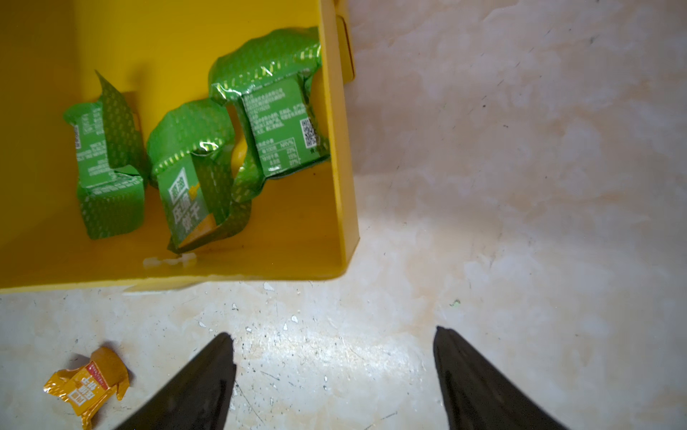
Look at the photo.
Prompt: How far is the green cookie packet @ (x=111, y=153) laterally from where the fingertips are in mm? Return JSON. Count right as positive.
Response: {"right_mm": -129}

Prompt: If the hand keeps moving straight where it points, how far until the fingertips are level with the green cookie packet @ (x=111, y=153) in mm? Return JSON.
Response: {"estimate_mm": 71}

Prompt: wrist cam says up or down from the gripper axis for the green cookie packet @ (x=111, y=153)? Return JSON.
Response: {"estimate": "up"}

